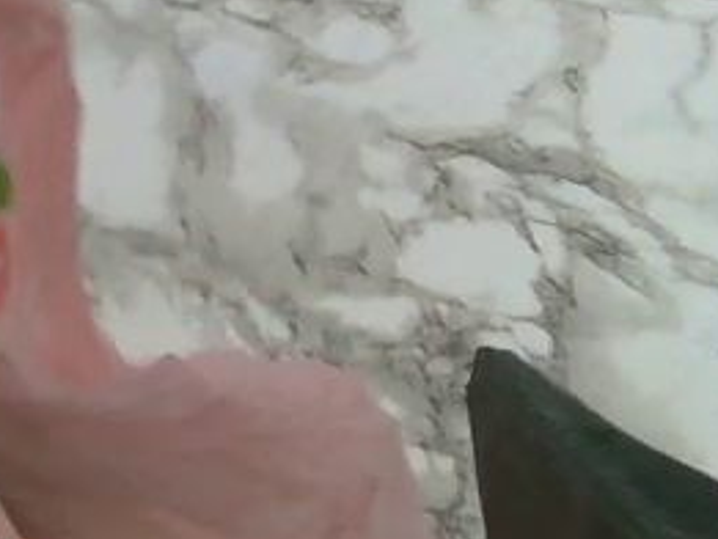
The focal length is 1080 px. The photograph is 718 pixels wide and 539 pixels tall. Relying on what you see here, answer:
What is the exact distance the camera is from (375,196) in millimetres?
444

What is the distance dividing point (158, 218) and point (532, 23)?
0.598 feet

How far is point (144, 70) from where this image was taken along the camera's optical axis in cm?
49.5

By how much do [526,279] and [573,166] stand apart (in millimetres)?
54

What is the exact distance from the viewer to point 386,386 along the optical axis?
0.40 m

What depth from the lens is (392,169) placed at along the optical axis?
449 millimetres

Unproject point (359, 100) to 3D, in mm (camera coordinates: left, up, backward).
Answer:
(1, 73, -468)

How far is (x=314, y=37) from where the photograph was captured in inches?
19.23

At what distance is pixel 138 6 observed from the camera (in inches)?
20.27

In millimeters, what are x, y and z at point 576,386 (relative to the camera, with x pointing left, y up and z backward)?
(-77, -42, -394)

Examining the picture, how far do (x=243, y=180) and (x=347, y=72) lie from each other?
6.8 cm

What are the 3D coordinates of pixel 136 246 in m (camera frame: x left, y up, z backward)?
(0.094, 0.010, -0.451)

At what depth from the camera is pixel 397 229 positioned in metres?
0.43

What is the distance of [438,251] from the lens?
428mm

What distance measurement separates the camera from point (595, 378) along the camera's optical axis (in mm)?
394
